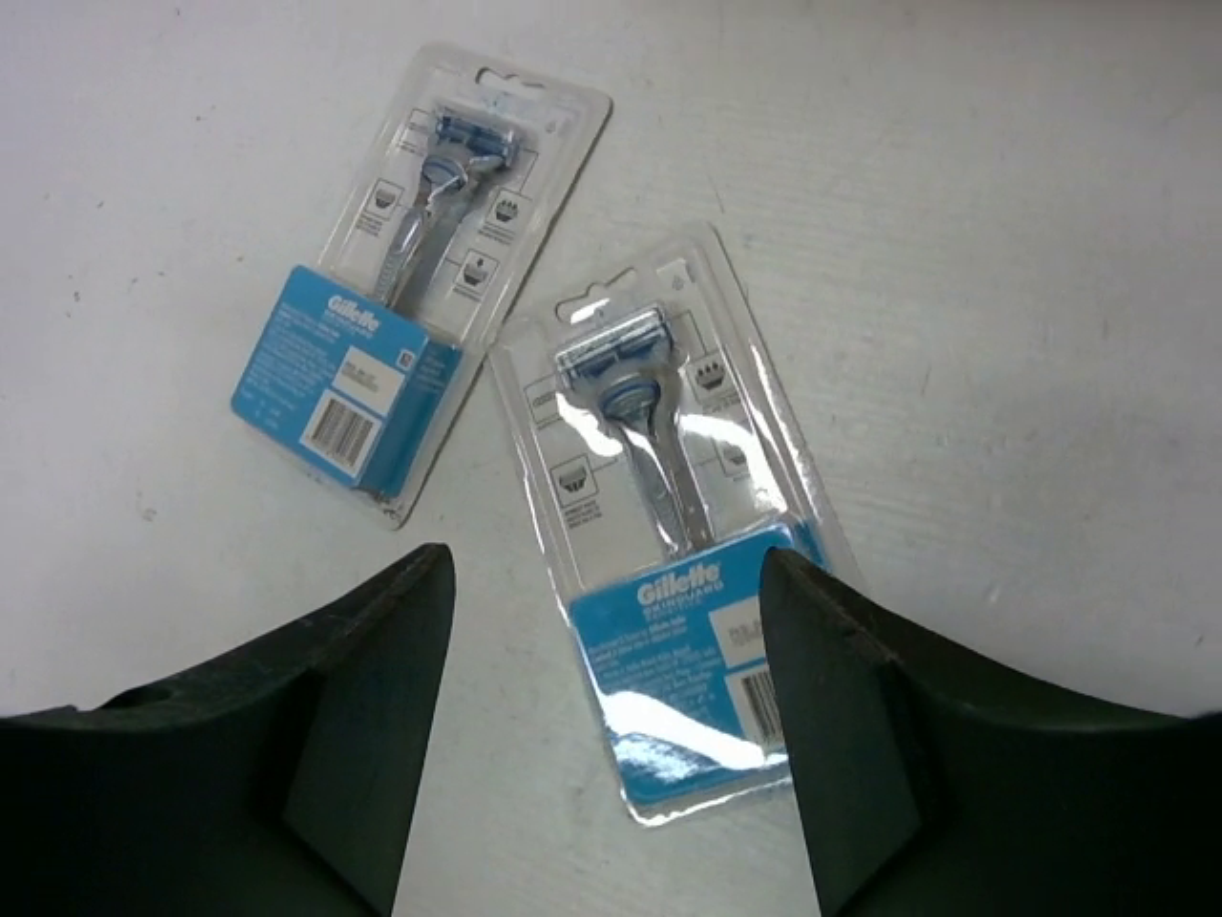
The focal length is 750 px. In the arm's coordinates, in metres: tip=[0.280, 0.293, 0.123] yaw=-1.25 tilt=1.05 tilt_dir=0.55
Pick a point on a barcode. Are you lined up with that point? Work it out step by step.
Barcode: pixel (340, 430)
Going straight down, the gripper lands at: (709, 555)
Gap right in the picture ~ -0.149 m
Gap up in the picture ~ 0.050 m
Picture right, in the arm's axes = (cos(yaw), sin(yaw)) = (cos(-1.25), sin(-1.25)) = (0.315, -0.949)
Picture up, in the arm's axes = (-sin(yaw), cos(yaw)) = (0.949, 0.315)
Move = gap right * picture right + gap up * picture up = -0.149 * (0.315, -0.949) + 0.050 * (0.949, 0.315) = (0.001, 0.157) m
Target = tip + move = (0.280, 0.293) + (0.001, 0.157) = (0.281, 0.450) m
Distance to move = sqrt(0.001**2 + 0.157**2) = 0.157 m
Lined up (within 0.02 m)? 0.157 >= 0.02, so no
